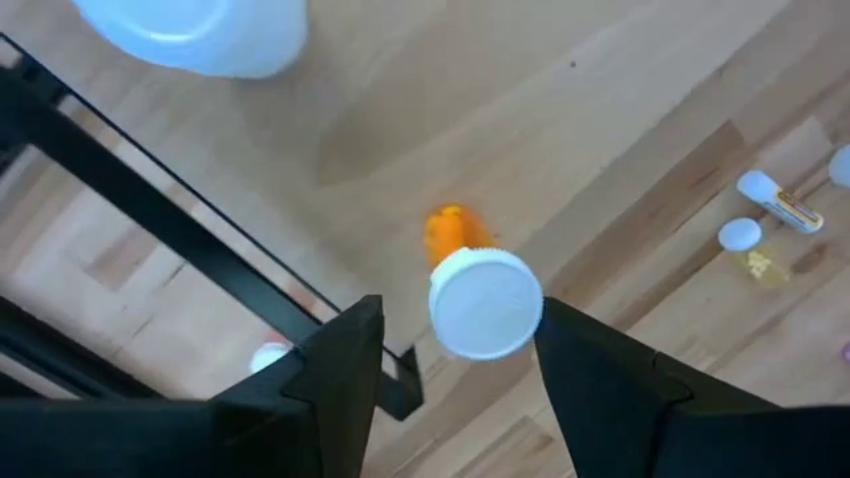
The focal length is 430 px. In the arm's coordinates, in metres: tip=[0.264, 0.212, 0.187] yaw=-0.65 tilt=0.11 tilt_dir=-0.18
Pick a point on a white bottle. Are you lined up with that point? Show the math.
White bottle: pixel (760, 187)
Spot straight below the gripper: (467, 317)
Offset right in the image ≈ 0.255 m
Offset up in the image ≈ -0.006 m (measured parallel to the ground, though from here the point appears above the landing spot)
Image right, in the arm's axes = (cos(yaw), sin(yaw)) = (cos(-0.65), sin(-0.65)) = (0.796, -0.605)
Image up, in the arm's axes = (-sin(yaw), cos(yaw)) = (0.605, 0.796)
Move = offset right × image right + offset up × image up = 0.255 × (0.796, -0.605) + (-0.006) × (0.605, 0.796) = (0.199, -0.159) m
Goal = tip + move = (0.264, 0.212) + (0.199, -0.159) = (0.463, 0.053) m
Distance to move = √(0.199² + (-0.159)²) = 0.255 m
Lined up (within 0.02 m)? 0.255 ≥ 0.02, so no
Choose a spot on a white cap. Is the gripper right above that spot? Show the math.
White cap: pixel (485, 298)
Spot straight below the gripper: (467, 317)
Offset right in the image ≈ 0.003 m
Offset up in the image ≈ 0.009 m
Image right, in the arm's axes = (cos(yaw), sin(yaw)) = (cos(-0.65), sin(-0.65)) = (0.796, -0.605)
Image up, in the arm's axes = (-sin(yaw), cos(yaw)) = (0.605, 0.796)
Move = offset right × image right + offset up × image up = 0.003 × (0.796, -0.605) + 0.009 × (0.605, 0.796) = (0.008, 0.005) m
Goal = tip + move = (0.264, 0.212) + (0.008, 0.005) = (0.272, 0.217) m
Distance to move = √(0.008² + 0.005²) = 0.009 m
Lined up (within 0.02 m)? 0.009 < 0.02, so yes
